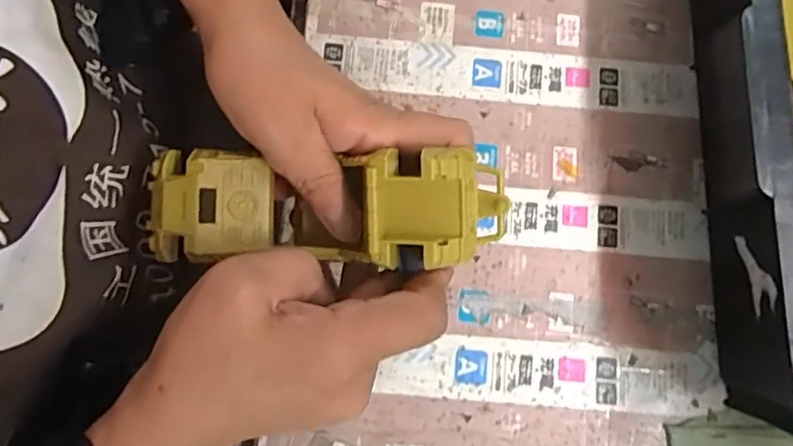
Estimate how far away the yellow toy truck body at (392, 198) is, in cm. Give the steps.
Opposite edges: (149, 211), (508, 211)
Real size ~ 17.3 cm
Size in pixels = 508 - 149 = 359 px
Focal length ~ 580 px
Distance from the camera = focal length * real size / size in pixels = 580 * 17.3 / 359 = 27.9 cm
